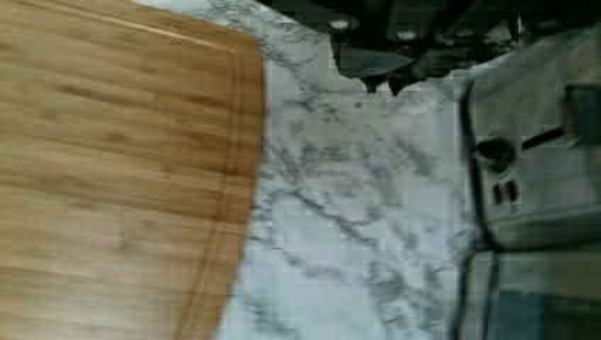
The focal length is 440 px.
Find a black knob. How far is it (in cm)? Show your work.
Location: (495, 153)
Edges: (485, 166), (507, 139)
Apparent size = √((507 - 485)² + (166 - 139)²) = 35 px
True size ≈ 3.0 cm
Depth = focal length · true size / apparent size = 440 · 3.0 / 35 = 37.7 cm
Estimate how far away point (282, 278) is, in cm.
35.0
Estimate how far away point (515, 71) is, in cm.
35.2
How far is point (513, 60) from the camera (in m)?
0.359
